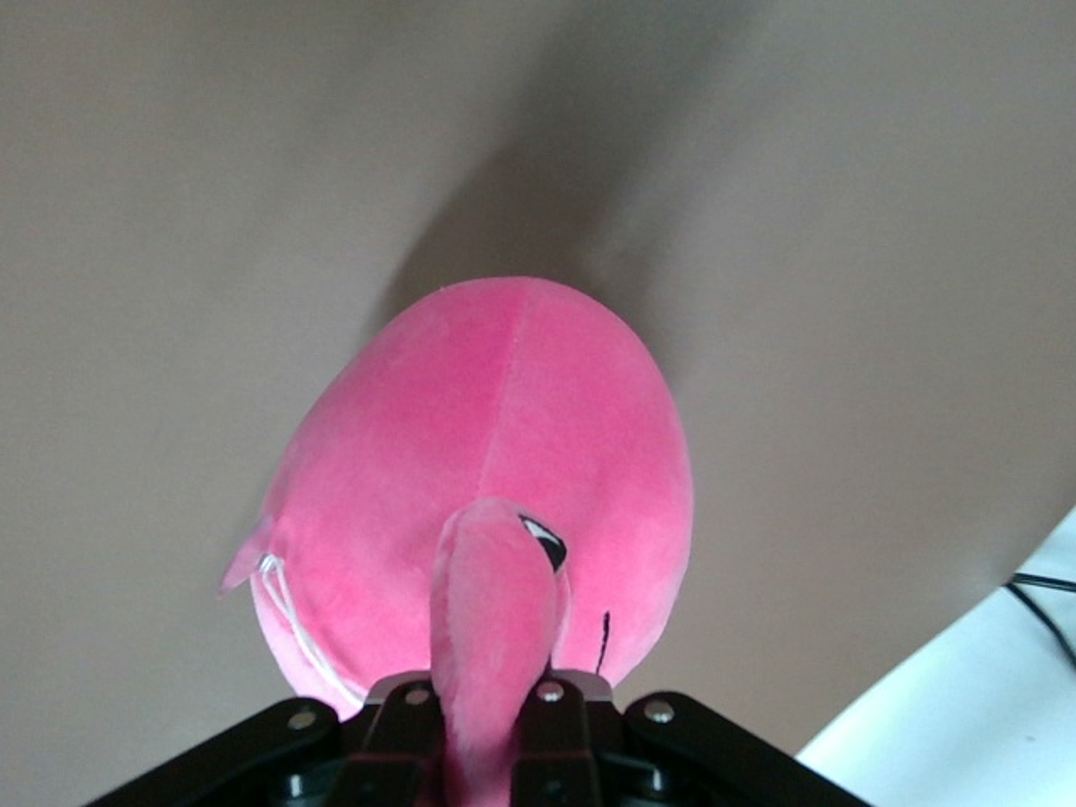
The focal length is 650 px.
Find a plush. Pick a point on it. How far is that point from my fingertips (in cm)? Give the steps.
Where the fingertips would meet: at (499, 643), depth ≈ 16.4 cm
Plush: at (476, 522), depth ≈ 13.7 cm
Ahead = object depth - fingertip depth = 13.7 - 16.4 = -2.7 cm
Right of the fingertips ≈ -0.3 cm
Down from the fingertips ≈ -3.5 cm
Distance = sqrt(ahead^2 + right^2 + down^2) = sqrt((-2.7)^2 + (-0.3)^2 + (-3.5)^2) = 4.4 cm
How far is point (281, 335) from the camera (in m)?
0.353
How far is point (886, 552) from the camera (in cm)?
40.3
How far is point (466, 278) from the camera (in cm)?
34.8
